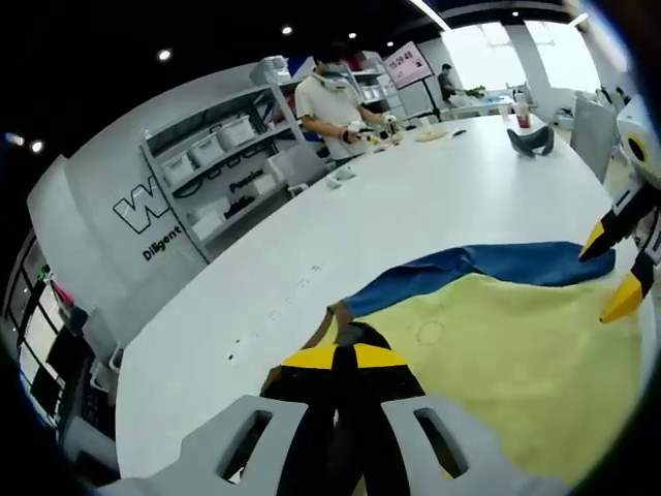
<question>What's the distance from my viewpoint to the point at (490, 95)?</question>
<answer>7.5 feet</answer>
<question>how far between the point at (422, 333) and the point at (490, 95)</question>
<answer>13.7 feet</answer>
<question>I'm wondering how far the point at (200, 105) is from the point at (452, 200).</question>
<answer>9.6 feet</answer>
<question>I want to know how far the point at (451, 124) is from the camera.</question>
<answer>4.0 feet</answer>
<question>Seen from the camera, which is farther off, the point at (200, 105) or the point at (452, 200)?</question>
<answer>The point at (200, 105)</answer>
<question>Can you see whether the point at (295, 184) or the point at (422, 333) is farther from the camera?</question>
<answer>The point at (295, 184)</answer>
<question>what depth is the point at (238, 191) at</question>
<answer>8.0 feet</answer>
